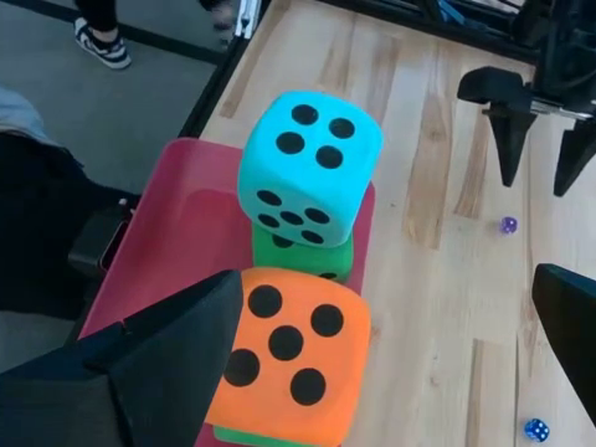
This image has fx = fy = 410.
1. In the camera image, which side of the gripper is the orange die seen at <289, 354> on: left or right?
Left
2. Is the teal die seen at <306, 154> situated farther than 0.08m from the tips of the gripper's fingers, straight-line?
Yes
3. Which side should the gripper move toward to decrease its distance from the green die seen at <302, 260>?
Left
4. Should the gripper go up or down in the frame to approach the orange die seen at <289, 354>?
Down
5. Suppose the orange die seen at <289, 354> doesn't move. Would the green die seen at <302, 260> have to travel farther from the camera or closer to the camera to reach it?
Closer
